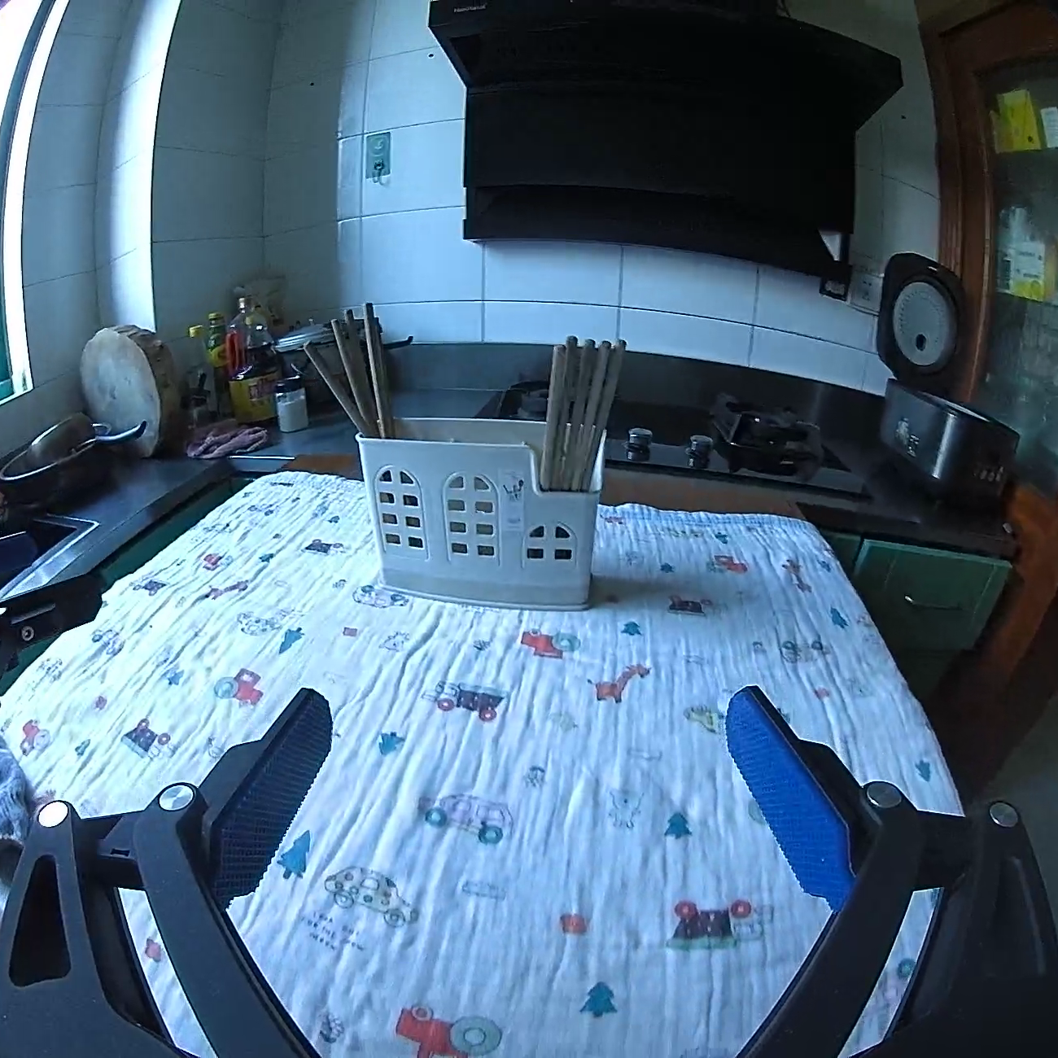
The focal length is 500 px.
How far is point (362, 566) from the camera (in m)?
0.481
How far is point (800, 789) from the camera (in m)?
0.073
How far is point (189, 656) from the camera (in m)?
0.349
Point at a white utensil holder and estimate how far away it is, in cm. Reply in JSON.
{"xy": [465, 526], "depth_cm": 39.6}
